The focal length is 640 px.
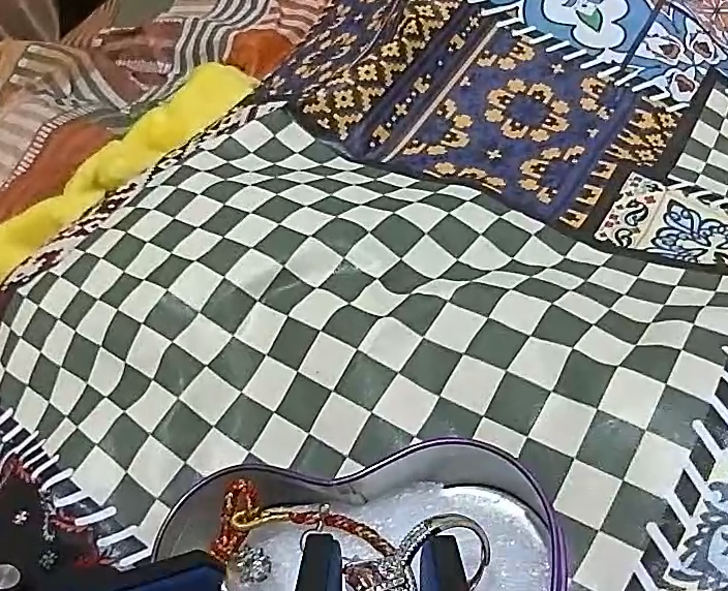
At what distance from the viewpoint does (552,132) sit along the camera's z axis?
29.5 centimetres

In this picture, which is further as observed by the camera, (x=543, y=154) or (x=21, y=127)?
(x=21, y=127)

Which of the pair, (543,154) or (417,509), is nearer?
(417,509)

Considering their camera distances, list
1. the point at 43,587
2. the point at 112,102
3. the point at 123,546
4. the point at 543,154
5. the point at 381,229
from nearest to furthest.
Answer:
the point at 43,587 < the point at 123,546 < the point at 381,229 < the point at 543,154 < the point at 112,102

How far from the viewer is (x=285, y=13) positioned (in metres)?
0.765

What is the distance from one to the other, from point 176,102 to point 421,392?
334mm

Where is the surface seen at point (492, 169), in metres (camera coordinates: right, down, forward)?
(0.057, -0.058, 0.282)

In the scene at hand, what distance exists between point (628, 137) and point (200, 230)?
0.666ft

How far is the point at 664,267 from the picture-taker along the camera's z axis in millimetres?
220

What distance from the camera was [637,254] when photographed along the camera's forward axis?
0.231 meters

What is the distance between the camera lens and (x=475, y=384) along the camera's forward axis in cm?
18.4

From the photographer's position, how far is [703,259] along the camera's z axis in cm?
21.9

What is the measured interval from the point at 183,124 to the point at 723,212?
333mm

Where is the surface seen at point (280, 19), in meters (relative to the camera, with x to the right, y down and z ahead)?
(-0.104, -0.357, 0.761)

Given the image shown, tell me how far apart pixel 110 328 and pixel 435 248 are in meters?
0.122

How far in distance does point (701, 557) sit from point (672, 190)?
0.562ft

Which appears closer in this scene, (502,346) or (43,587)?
(43,587)

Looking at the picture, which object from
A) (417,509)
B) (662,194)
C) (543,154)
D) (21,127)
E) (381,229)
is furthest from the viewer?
(21,127)

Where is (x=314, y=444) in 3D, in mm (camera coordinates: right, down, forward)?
(-15, 45, 189)

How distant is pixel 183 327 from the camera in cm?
21.3

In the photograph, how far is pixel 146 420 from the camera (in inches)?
7.75

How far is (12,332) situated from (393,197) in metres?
0.169

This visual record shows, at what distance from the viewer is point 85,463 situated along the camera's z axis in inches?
7.61
